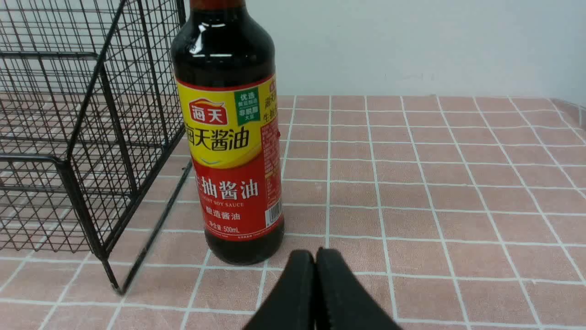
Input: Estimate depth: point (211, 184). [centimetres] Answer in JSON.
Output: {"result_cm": 29.0}
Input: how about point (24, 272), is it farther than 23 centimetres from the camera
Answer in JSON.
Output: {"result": true}
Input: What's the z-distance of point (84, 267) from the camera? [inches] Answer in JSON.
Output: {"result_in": 13.4}
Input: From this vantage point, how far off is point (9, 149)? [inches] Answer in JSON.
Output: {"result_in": 19.2}
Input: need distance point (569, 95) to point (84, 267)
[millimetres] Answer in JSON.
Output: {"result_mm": 639}
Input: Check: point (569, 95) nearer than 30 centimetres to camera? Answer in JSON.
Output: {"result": false}
